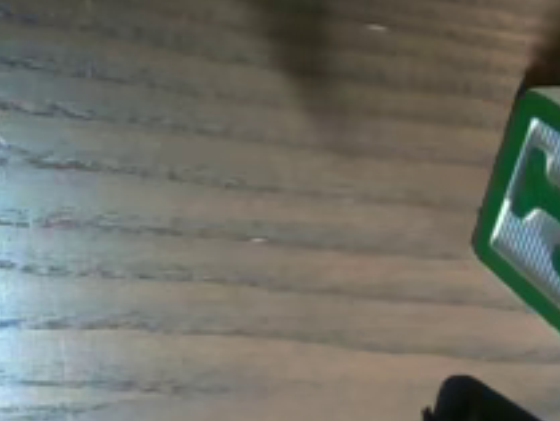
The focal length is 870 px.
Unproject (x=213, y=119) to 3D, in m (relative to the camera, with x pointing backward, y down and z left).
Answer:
(-0.115, -0.012, 0.009)

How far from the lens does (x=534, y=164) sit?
0.12 metres

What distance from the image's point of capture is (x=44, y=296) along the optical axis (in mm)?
118

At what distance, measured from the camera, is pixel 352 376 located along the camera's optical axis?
154 millimetres

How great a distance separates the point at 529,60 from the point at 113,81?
6.4cm

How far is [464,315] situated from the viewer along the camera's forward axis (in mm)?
159

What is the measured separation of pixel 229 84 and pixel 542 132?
1.63 inches

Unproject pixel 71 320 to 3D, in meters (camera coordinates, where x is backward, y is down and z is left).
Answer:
(-0.122, 0.016, 0.030)

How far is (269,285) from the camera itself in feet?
0.44

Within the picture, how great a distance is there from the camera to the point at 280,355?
5.67 inches

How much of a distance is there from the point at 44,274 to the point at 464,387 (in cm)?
5.4

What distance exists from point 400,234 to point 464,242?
0.51 inches

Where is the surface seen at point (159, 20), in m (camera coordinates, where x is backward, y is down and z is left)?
(-0.104, -0.023, 0.015)

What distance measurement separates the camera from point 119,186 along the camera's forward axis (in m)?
0.11

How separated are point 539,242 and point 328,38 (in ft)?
0.12

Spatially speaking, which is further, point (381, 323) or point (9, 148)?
point (381, 323)

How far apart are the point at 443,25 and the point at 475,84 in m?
0.01

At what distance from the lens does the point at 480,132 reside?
139mm

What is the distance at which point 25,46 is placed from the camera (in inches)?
3.87
